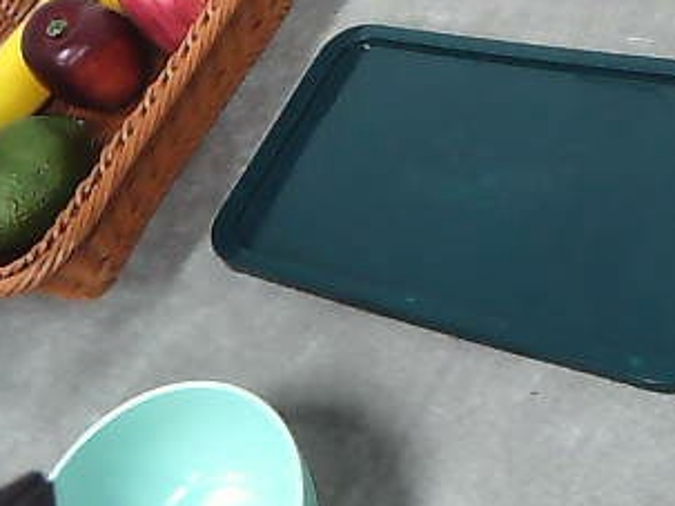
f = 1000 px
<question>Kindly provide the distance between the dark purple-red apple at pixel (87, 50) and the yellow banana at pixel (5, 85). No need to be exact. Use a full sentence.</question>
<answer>A string stretched from the dark purple-red apple at pixel (87, 50) to the yellow banana at pixel (5, 85) would measure 6 cm.</answer>
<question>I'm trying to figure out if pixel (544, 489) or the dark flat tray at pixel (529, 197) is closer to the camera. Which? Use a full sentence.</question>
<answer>Between pixel (544, 489) and the dark flat tray at pixel (529, 197), the lens is nearest to pixel (544, 489).</answer>
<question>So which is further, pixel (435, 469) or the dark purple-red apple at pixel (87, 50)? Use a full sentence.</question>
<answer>Seen from the camera, of pixel (435, 469) and the dark purple-red apple at pixel (87, 50) the further one is the dark purple-red apple at pixel (87, 50).</answer>
